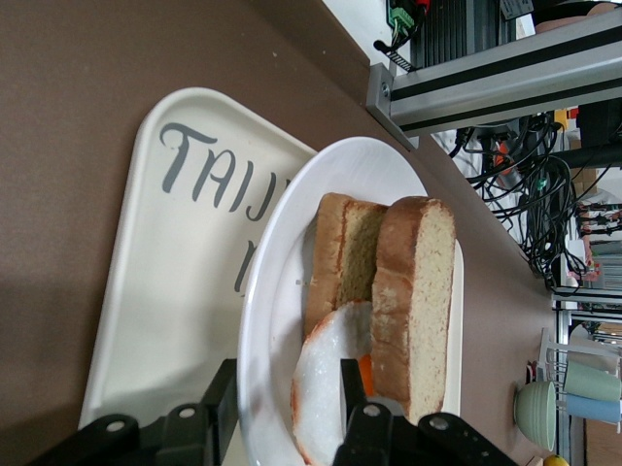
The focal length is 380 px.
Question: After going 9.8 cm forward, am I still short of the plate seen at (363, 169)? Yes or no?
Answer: no

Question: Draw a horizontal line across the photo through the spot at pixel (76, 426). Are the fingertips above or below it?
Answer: above

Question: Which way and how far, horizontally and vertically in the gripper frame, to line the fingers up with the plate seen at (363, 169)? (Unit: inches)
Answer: 1.6 in right, then 3.8 in up

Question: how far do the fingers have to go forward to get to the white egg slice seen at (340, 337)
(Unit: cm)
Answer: 2.7 cm

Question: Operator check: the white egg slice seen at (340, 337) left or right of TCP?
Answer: right

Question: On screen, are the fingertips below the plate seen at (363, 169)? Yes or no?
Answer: yes

